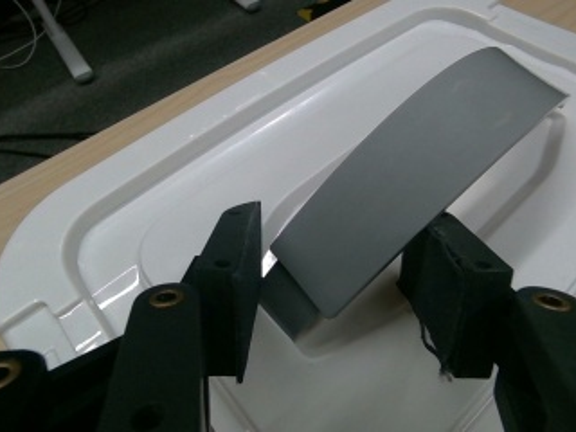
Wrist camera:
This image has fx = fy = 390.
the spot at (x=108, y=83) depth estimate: 1463 millimeters
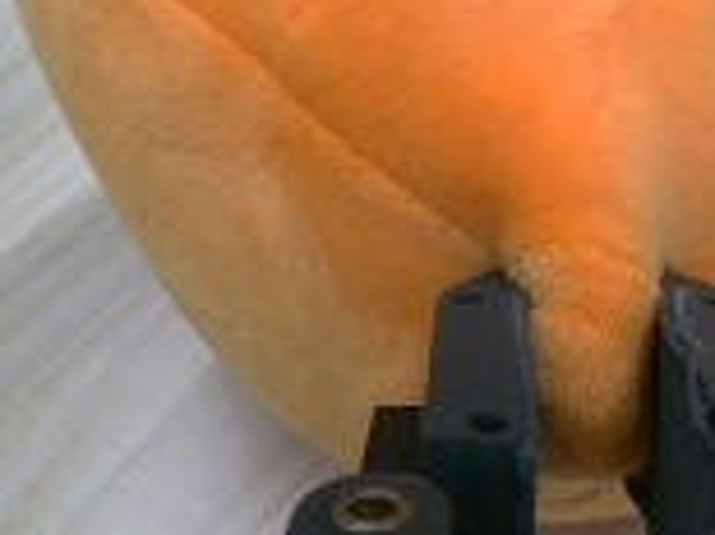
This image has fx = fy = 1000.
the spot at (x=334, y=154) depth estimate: 104 millimeters
